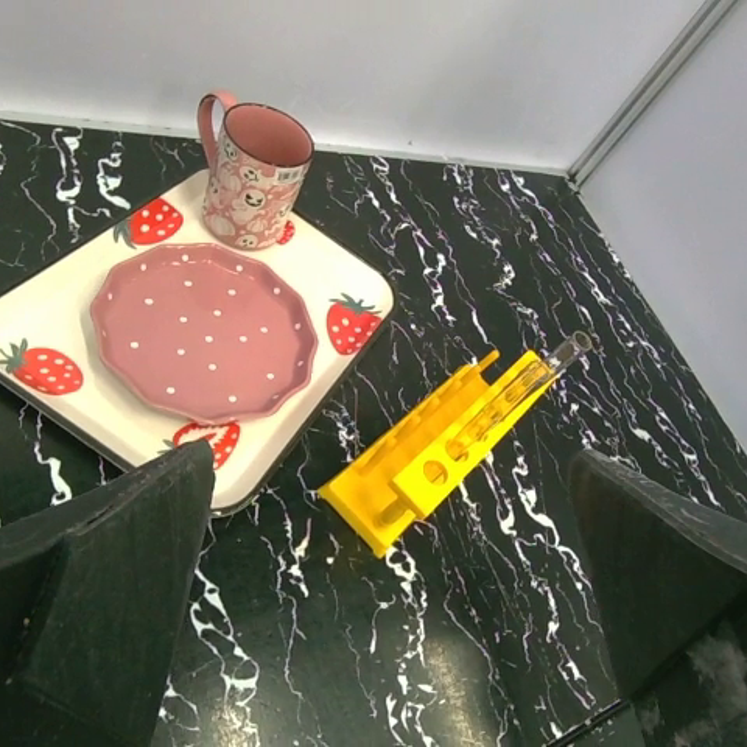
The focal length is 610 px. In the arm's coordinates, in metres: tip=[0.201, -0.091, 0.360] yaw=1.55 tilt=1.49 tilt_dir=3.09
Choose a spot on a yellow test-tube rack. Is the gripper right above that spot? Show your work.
Yellow test-tube rack: at (396, 483)
Where the gripper would land: (184, 679)
Gap right in the picture ~ 0.117 m
Gap up in the picture ~ 0.132 m
Picture right, in the arm's axes = (cos(yaw), sin(yaw)) = (cos(1.55), sin(1.55)) = (0.021, 1.000)
Picture up, in the arm's axes = (-sin(yaw), cos(yaw)) = (-1.000, 0.021)
Move = gap right * picture right + gap up * picture up = 0.117 * (0.021, 1.000) + 0.132 * (-1.000, 0.021) = (-0.130, 0.120) m
Target = tip + move = (0.201, -0.091) + (-0.130, 0.120) = (0.071, 0.029) m
Distance to move = sqrt((-0.130)**2 + 0.120**2) = 0.177 m
Lined up (within 0.02 m)? 0.177 >= 0.02, so no
